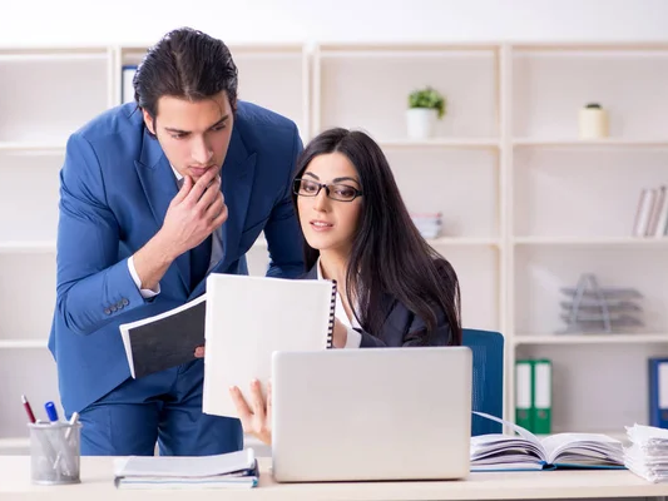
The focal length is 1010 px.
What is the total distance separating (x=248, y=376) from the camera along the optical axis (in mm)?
1629

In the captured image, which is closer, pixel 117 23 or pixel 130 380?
pixel 130 380

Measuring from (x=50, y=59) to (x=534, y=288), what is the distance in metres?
2.40

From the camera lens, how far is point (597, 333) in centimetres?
439

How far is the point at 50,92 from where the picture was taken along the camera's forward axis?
448 centimetres

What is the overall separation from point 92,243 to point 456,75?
284cm

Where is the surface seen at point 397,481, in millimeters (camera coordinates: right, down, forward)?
(98, 354, 1542)

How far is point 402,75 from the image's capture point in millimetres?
4533

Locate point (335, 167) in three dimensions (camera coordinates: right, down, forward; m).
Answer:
(0.00, -0.18, 2.19)

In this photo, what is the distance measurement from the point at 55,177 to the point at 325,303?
3.12 m

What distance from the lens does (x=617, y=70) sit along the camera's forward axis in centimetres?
460

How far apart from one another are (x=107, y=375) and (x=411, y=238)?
0.72 m

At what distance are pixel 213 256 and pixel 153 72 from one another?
45cm

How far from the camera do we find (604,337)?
4.30 meters

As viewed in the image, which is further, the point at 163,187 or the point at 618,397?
the point at 618,397

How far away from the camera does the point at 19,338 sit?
4.47 meters

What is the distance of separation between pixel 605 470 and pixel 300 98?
3051mm

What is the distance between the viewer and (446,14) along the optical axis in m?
4.50

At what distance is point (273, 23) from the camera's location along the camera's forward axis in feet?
14.6

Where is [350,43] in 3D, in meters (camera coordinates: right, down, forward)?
(0.07, -0.88, 4.29)
